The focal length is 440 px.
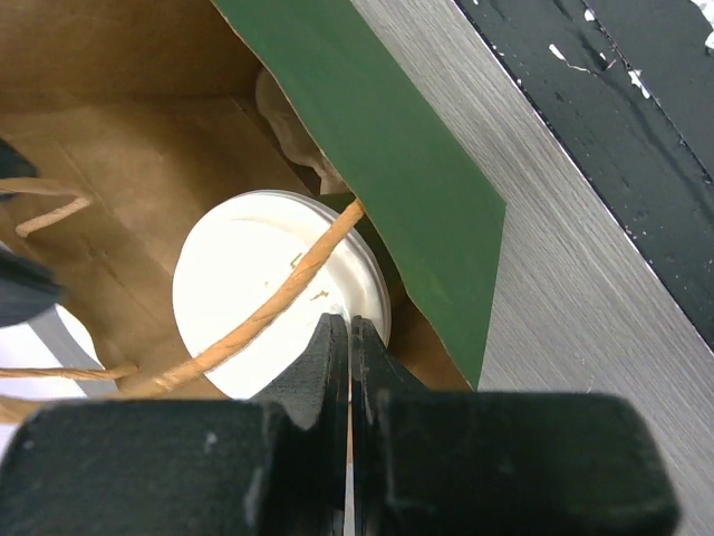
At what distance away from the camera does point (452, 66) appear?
332mm

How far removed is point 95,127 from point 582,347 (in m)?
0.380

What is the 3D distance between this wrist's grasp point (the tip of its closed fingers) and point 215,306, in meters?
0.054

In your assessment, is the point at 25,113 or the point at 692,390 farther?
the point at 692,390

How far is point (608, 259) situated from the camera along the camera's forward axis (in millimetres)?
337

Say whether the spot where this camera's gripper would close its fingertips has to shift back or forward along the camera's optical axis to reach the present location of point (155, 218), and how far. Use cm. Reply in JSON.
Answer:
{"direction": "forward", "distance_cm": 7.5}

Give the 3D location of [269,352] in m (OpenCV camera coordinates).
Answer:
(-0.033, 0.030, 0.163)

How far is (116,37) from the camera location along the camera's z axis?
0.211 m

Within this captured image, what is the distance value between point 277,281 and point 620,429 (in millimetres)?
132

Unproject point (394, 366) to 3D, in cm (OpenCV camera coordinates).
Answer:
(0.8, 2.1, 9.7)

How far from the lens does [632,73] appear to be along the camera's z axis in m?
0.293

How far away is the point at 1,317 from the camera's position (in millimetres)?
97

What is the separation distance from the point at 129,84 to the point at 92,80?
0.073ft

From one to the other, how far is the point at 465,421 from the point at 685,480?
466 mm

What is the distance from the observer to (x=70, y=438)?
3.2cm

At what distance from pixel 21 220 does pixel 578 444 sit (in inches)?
8.54

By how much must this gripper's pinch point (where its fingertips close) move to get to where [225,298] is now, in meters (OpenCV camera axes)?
(-0.046, -0.008, 0.015)

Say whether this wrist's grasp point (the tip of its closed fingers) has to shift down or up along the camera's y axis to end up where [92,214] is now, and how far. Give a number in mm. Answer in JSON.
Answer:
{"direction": "up", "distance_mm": 44}

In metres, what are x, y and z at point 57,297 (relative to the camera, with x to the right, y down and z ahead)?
(-0.071, 0.006, 0.102)

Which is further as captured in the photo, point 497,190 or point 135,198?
point 497,190

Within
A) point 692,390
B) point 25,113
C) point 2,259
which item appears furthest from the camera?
point 692,390

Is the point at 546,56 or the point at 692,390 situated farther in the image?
the point at 692,390

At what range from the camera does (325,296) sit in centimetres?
14.8

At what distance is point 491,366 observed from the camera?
40.1 cm

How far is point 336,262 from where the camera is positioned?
147 millimetres

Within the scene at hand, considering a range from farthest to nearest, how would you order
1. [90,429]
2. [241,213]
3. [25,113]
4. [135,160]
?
[135,160], [25,113], [241,213], [90,429]

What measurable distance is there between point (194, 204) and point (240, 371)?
11.6cm
